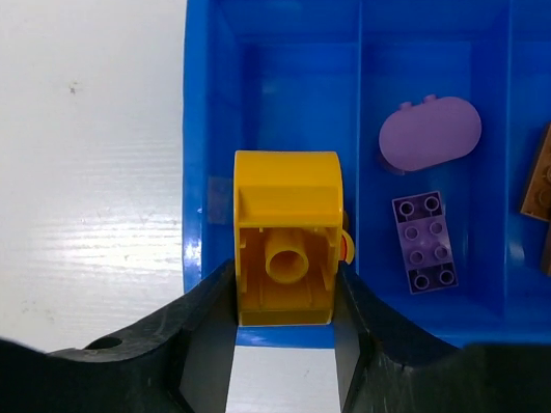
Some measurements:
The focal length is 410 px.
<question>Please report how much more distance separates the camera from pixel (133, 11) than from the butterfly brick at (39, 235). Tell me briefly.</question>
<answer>I can't spot any butterfly brick.</answer>
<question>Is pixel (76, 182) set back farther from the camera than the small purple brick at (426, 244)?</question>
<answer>yes</answer>
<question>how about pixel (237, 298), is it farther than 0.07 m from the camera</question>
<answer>yes</answer>
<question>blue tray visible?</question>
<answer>yes</answer>
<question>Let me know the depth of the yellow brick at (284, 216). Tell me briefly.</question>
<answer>Depth: 0.121 m.</answer>
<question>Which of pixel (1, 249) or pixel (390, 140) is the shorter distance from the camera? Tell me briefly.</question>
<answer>I'd say pixel (390, 140).</answer>
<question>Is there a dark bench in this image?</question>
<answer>no</answer>
